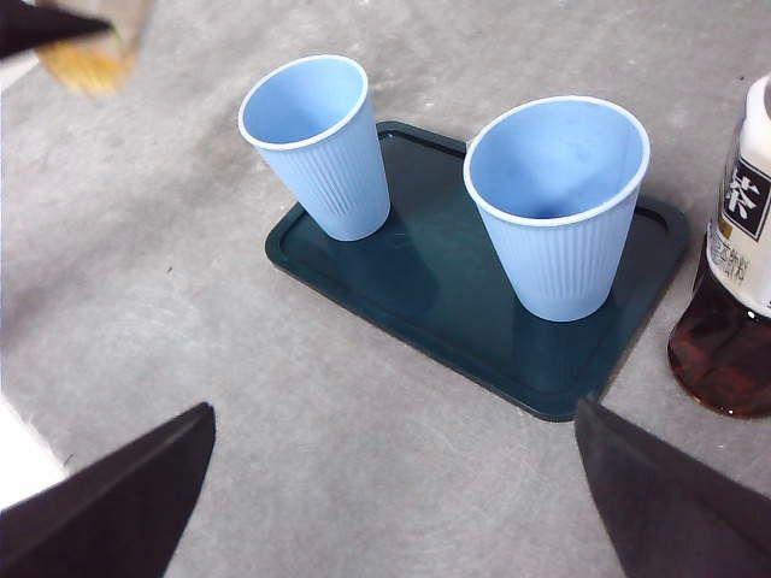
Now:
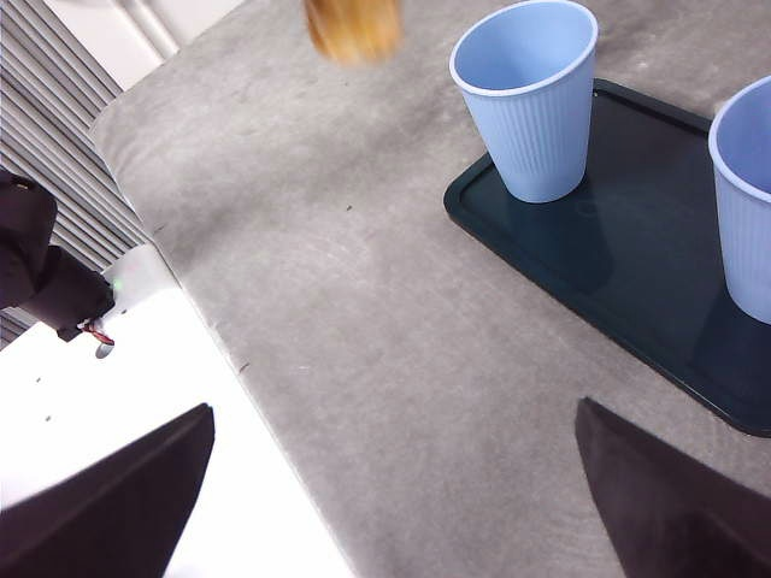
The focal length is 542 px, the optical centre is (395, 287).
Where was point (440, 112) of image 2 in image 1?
[253, 163]
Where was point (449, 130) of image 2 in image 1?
[265, 180]
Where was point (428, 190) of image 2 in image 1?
[250, 241]
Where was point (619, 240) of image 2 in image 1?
[427, 265]
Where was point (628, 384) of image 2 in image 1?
[449, 397]
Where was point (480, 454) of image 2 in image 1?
[326, 495]
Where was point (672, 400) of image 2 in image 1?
[487, 403]
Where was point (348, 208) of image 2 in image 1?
[169, 270]
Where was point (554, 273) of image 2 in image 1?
[375, 305]
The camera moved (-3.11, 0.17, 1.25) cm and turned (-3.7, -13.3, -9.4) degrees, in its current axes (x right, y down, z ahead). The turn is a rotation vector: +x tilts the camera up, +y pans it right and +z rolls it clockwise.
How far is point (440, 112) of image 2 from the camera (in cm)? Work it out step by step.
In image 1: (253, 163)
Lens distortion: small
Corrected for the turn = (253, 163) rotated by (3.7, 13.3, 9.4) degrees = (405, 118)
Parallax in x = 405 − 440 = -35 px
Pixels from centre = 405 − 395 = 10 px
Depth = (focal length × move right − pixels from centre × move ahead) / parallax = (542 × (-3.11) − 10 × 1.25) / (-35) = (-1685.62 − 12.5) / (-35) = -1698.12 / (-35) = 48.5 cm
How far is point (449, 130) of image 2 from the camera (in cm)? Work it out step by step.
In image 1: (265, 180)
Lens distortion: small
Corrected for the turn = (265, 180) rotated by (3.7, 13.3, 9.4) degrees = (413, 137)
Parallax in x = 413 − 449 = -36 px
Pixels from centre = 413 − 395 = 18 px
Depth = (focal length × move right − pixels from centre × move ahead) / parallax = (542 × (-3.11) − 18 × 1.25) / (-36) = (-1685.62 − 22.5) / (-36) = -1708.12 / (-36) = 47.4 cm
